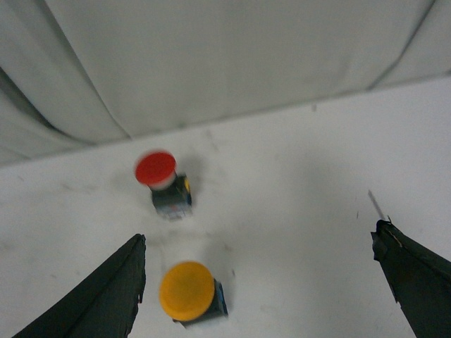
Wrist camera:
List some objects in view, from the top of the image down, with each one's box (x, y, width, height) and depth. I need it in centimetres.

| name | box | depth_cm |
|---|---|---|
| white curtain | [0, 0, 451, 162] | 26.8 |
| bottle with red cap | [135, 151, 57, 68] | 26.1 |
| bottle with orange cap | [159, 261, 69, 66] | 18.0 |

